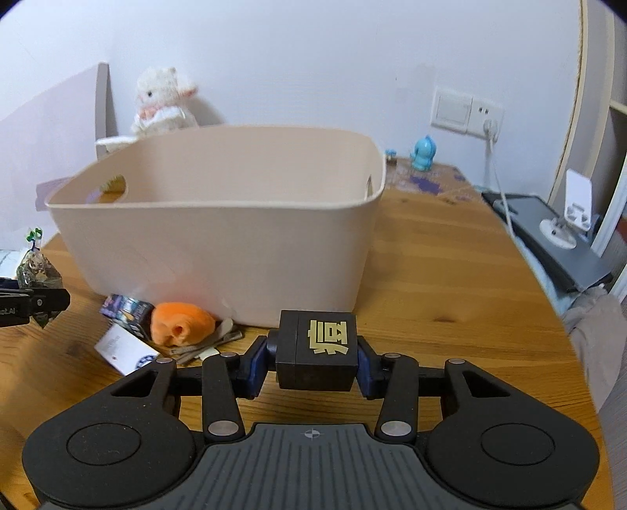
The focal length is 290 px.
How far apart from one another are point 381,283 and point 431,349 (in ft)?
0.274

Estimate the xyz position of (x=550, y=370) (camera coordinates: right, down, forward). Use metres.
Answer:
(0.216, 0.087, 0.191)

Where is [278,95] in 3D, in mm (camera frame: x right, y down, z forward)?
(-73, -375, 529)

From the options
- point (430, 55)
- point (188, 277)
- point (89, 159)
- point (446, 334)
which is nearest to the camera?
point (188, 277)

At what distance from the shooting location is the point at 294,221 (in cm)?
14.8

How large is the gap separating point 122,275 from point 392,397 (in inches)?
8.46

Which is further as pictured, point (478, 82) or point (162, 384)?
point (478, 82)

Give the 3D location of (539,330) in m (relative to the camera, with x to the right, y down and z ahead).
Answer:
(0.229, 0.056, 0.227)

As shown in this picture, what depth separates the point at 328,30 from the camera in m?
0.427

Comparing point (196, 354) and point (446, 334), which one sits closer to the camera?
point (196, 354)

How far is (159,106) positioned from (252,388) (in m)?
0.589

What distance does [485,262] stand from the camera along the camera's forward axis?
309 millimetres

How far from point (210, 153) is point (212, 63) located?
356mm

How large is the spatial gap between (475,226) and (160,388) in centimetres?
42.5

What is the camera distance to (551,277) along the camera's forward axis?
1.291 ft

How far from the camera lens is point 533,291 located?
270mm

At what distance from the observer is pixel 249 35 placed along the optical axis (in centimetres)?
44.0

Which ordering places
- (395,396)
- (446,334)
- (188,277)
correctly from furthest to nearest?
(446,334) → (188,277) → (395,396)

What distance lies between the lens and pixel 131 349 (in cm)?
18.9

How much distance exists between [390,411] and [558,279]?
0.518m

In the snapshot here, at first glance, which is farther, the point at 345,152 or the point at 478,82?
the point at 478,82

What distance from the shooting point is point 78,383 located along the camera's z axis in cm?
17.3

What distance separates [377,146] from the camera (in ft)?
0.764
